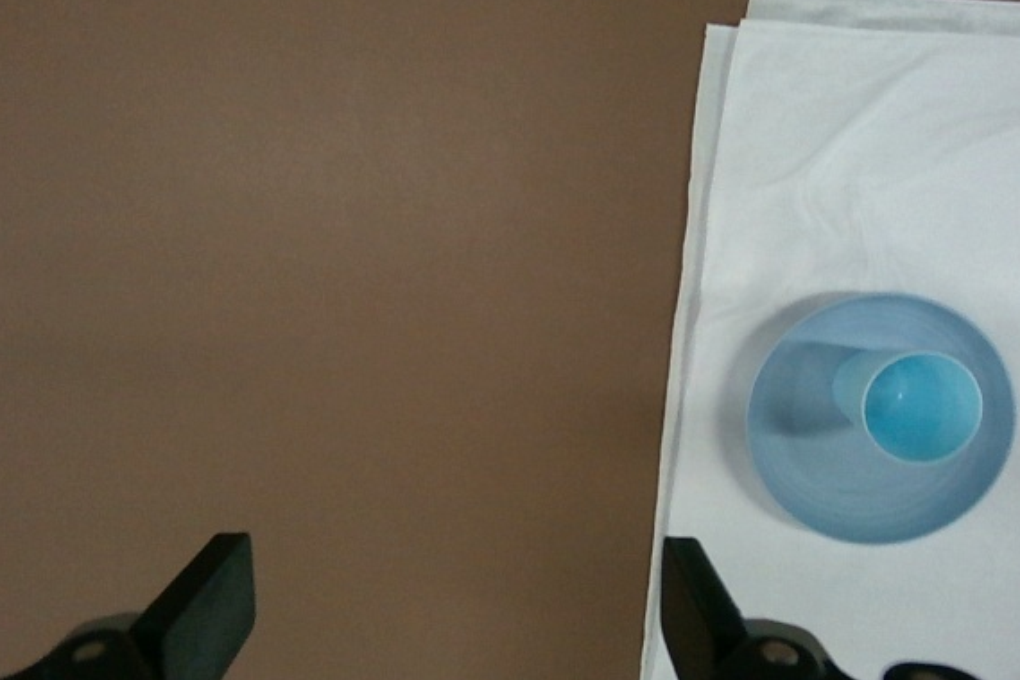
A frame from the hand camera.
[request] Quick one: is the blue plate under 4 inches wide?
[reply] No
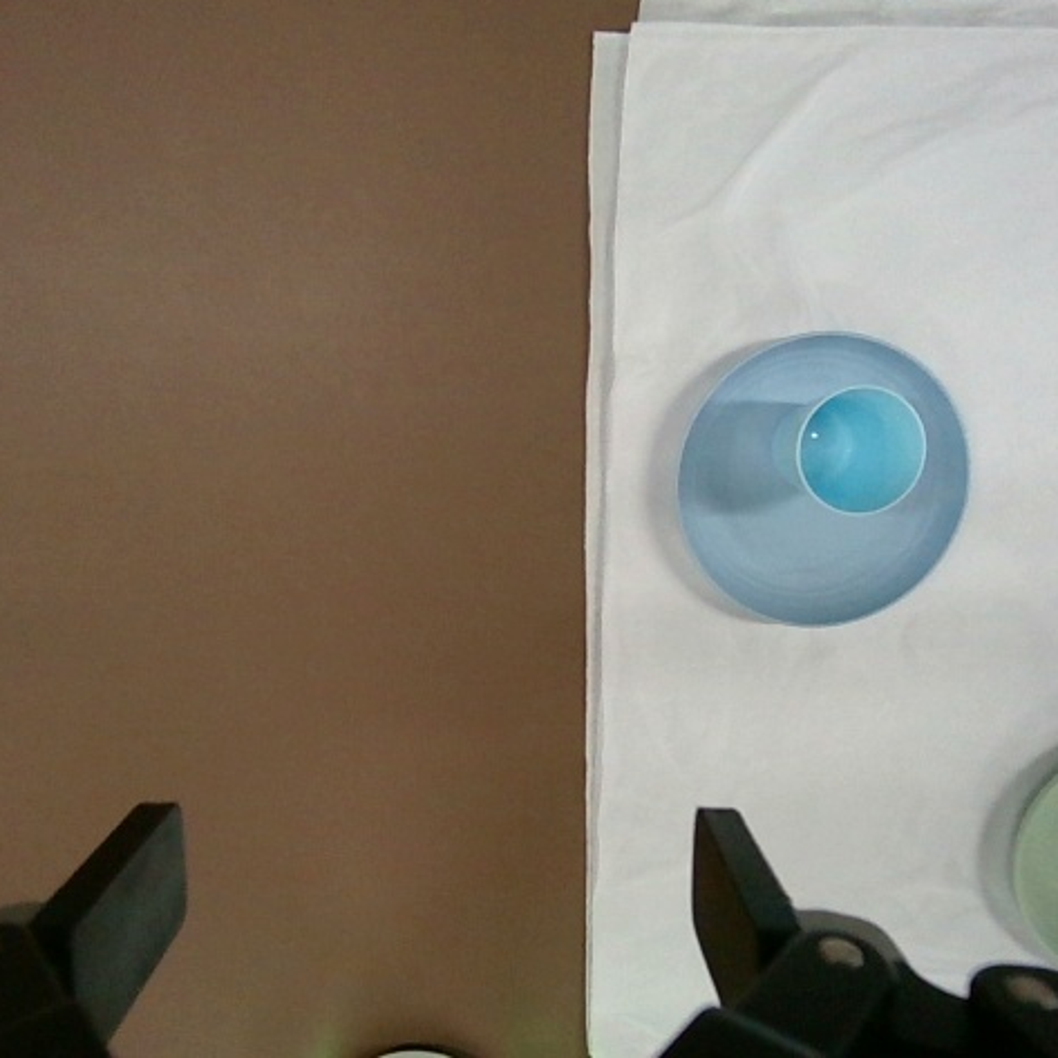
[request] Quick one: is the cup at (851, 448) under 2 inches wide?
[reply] No
